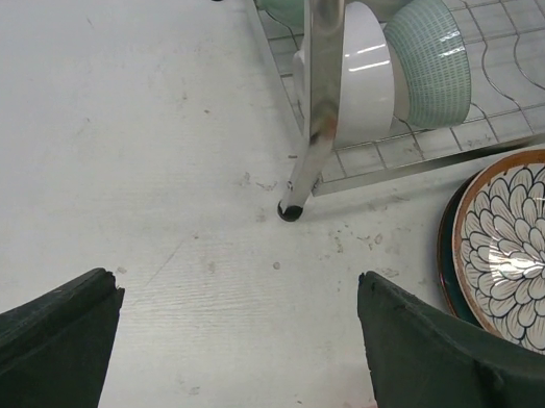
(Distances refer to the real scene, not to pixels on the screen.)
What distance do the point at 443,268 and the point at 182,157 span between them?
254 mm

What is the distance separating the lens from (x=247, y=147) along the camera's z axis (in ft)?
1.447

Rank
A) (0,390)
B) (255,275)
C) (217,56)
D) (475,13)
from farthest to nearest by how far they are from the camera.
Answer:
(475,13), (217,56), (255,275), (0,390)

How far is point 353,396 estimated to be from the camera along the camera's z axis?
0.373m

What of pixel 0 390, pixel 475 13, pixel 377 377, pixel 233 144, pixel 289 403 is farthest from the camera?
pixel 475 13

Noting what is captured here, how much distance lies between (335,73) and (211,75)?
23.3 centimetres

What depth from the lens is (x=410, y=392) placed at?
0.321ft

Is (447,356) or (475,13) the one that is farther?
(475,13)

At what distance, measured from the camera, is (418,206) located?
442mm

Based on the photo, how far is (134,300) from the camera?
37.7 centimetres

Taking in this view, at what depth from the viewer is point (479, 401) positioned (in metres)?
0.067

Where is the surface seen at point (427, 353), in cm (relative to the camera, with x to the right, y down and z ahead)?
(3.0, 2.9, 8.8)

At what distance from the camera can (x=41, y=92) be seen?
1.424 ft

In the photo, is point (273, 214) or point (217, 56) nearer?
point (273, 214)

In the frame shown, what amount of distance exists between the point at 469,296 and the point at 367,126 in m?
0.161

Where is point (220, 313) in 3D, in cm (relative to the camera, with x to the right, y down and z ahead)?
(-4.5, 9.5, 38.3)

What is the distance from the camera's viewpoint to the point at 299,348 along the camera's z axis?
0.381 m

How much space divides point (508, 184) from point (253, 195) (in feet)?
0.770

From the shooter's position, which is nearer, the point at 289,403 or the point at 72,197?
the point at 289,403

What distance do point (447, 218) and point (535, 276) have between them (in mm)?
97

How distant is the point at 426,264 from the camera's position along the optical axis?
16.63 inches

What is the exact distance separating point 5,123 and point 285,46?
290 millimetres

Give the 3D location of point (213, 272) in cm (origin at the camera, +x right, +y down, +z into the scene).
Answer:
(-5.3, 6.0, 39.5)
